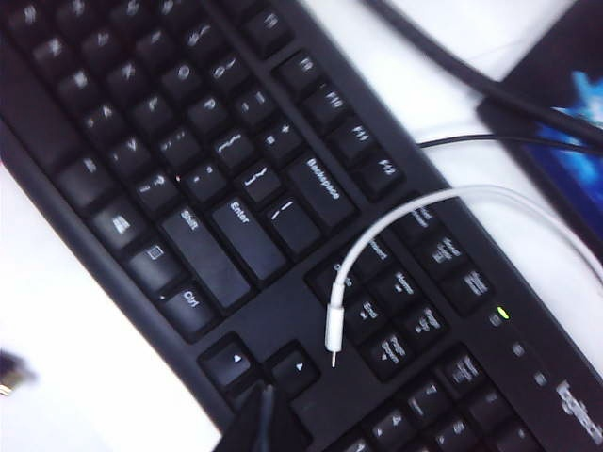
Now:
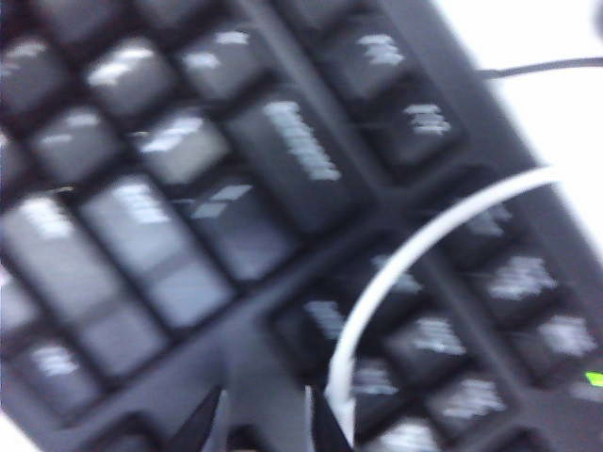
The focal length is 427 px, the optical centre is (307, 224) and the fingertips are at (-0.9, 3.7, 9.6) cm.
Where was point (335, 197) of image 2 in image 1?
[339, 208]
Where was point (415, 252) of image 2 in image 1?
[379, 228]
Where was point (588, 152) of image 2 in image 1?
[480, 184]
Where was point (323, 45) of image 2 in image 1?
[328, 133]
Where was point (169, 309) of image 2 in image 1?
[254, 270]
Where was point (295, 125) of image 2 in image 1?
[315, 171]
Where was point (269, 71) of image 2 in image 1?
[302, 144]
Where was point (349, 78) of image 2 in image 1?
[342, 149]
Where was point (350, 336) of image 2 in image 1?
[342, 270]
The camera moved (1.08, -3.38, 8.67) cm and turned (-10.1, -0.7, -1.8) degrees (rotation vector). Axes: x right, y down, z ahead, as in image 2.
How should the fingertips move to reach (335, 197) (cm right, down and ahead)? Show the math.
Same point in image 1: (339, 208)
Lens distortion: small
Without the rotation = (339, 208) rotated by (10.1, 0.7, 1.8) degrees = (347, 132)
Disparity in y = 132 - 197 = -65 px
Pixels from centre = 132 - 224 = -92 px
Depth = (focal length × move down - pixels from centre × move ahead) / disparity = (427 × (-3.38) - (-92) × 8.67) / (-65) = (-1443.26 - (-797.64)) / (-65) = -645.62 / (-65) = 9.9 cm
Right of the camera = (x - centre x) × depth / focal length = (335 - 307) × 9.9 / 427 = 0.6 cm
Down from the camera = (y - centre y) × depth / focal length = (197 - 224) × 9.9 / 427 = -0.6 cm
From the fingertips = (right, down, depth) - fingertips = (0.6, -0.6, 9.9) - (-0.9, 3.7, 9.6) = (1.5, -4.3, 0.3) cm
Would closing now pinch that exact spot? no
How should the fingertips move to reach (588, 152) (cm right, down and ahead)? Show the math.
Same point in image 1: (480, 184)
Lens distortion: small
Without the rotation = (480, 184) rotated by (10.1, 0.7, 1.8) degrees = (494, 111)
Disparity in x = 494 - 588 = -94 px
Pixels from centre = 494 - 307 = 187 px
Depth = (focal length × move right - pixels from centre × move ahead) / disparity = (427 × 1.08 - 187 × 8.67) / (-94) = (461.16 - 1621.29) / (-94) = -1160.13 / (-94) = 12.3 cm
Right of the camera = (x - centre x) × depth / focal length = (588 - 307) × 12.3 / 427 = 8.1 cm
Down from the camera = (y - centre y) × depth / focal length = (152 - 224) × 12.3 / 427 = -2.1 cm
From the fingertips = (right, down, depth) - fingertips = (8.1, -2.1, 12.3) - (-0.9, 3.7, 9.6) = (9.0, -5.8, 2.7) cm
Would closing now pinch that exact spot? no
